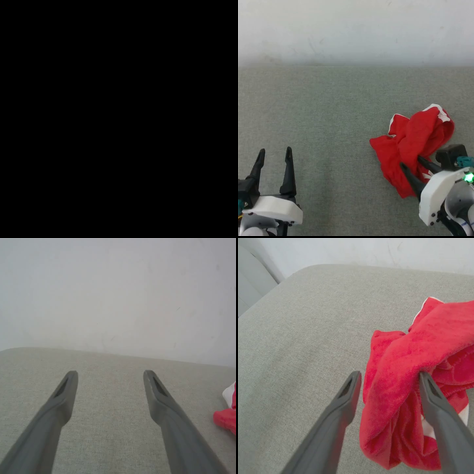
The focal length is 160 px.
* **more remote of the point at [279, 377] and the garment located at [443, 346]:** point at [279, 377]
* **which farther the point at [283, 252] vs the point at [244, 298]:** point at [244, 298]
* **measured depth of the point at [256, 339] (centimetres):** 35.1
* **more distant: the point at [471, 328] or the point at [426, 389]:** point at [471, 328]
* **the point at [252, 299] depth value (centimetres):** 104.3
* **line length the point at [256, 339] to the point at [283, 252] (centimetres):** 68.2
